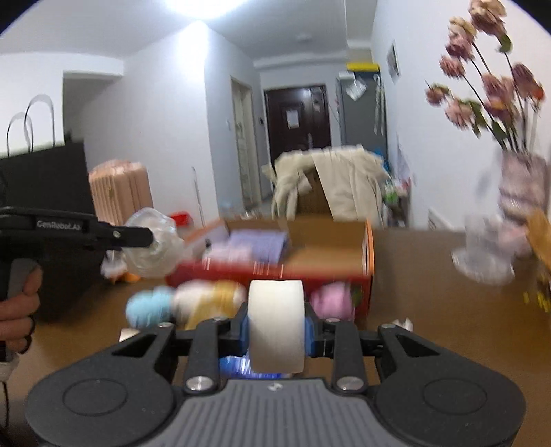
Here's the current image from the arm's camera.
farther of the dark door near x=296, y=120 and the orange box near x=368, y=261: dark door
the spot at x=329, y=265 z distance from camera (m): 0.5
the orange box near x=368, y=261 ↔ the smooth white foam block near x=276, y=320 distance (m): 0.2
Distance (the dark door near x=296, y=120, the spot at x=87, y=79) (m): 3.8
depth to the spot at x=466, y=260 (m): 0.4
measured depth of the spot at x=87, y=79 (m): 2.5
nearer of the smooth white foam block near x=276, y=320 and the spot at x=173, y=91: smooth white foam block near x=276, y=320
